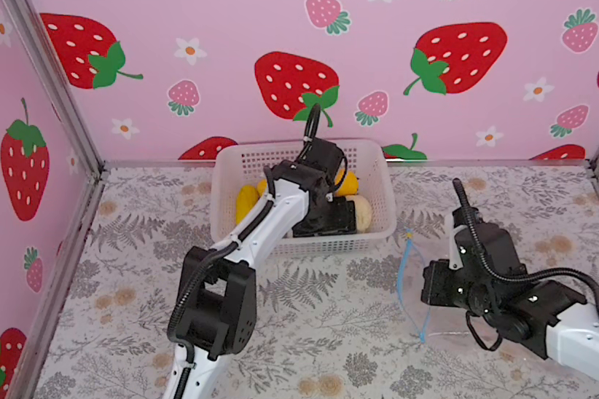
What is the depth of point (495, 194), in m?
1.190
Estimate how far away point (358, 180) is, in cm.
115.4
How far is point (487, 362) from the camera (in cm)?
93.6
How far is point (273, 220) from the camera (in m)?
0.729
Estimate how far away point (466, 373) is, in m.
0.922
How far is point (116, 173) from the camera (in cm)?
123.4
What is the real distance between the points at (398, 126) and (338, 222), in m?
0.352
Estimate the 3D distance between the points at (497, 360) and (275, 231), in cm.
48.3
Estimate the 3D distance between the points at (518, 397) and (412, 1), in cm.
72.8
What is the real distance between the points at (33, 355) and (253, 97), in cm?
66.1
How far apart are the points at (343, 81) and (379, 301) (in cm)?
46.2
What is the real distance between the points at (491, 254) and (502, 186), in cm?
61.6
